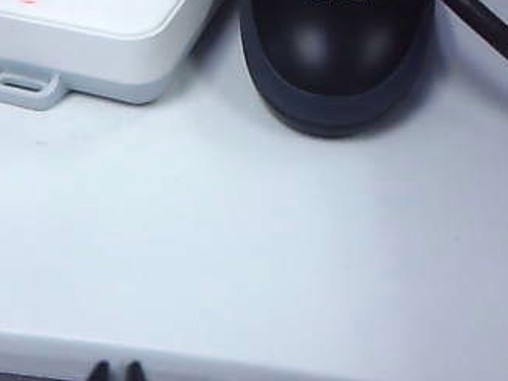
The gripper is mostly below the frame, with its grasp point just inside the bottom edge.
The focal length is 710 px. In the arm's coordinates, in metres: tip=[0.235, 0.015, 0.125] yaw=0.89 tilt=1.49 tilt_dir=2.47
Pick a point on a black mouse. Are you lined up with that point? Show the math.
Black mouse: at (334, 32)
Spot straight below the gripper: below the image
Offset right in the image ≈ 0.048 m
Offset up in the image ≈ 0.116 m
Image right, in the arm's axes = (cos(yaw), sin(yaw)) = (cos(0.89), sin(0.89)) = (0.629, 0.777)
Image up, in the arm's axes = (-sin(yaw), cos(yaw)) = (-0.777, 0.629)
Move = offset right * image right + offset up * image up = 0.048 * (0.629, 0.777) + 0.116 * (-0.777, 0.629) = (-0.060, 0.110) m
Target = tip + move = (0.235, 0.015) + (-0.060, 0.110) = (0.175, 0.125) m
Length of the move = sqrt((-0.060)^2 + 0.110^2) = 0.125 m
Lined up (within 0.02 m)? 0.125 >= 0.02, so no
